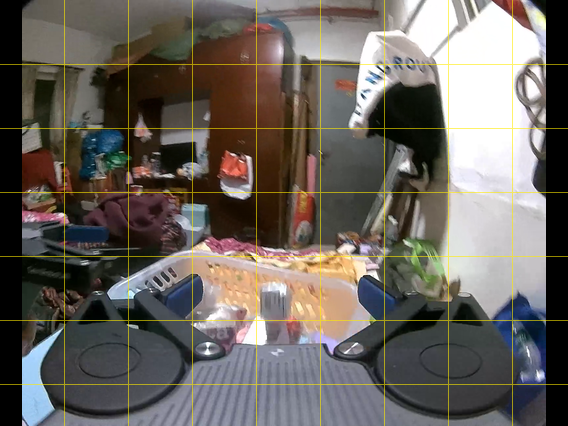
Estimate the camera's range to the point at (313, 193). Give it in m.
2.65
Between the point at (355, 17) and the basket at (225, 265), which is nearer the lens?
basket at (225, 265)
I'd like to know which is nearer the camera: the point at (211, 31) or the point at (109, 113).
point at (211, 31)
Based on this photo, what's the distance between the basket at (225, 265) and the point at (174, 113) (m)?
3.26
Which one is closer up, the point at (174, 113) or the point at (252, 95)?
point at (252, 95)
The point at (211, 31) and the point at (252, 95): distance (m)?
1.02
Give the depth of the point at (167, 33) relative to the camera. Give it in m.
2.16
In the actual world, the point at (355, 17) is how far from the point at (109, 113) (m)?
3.54
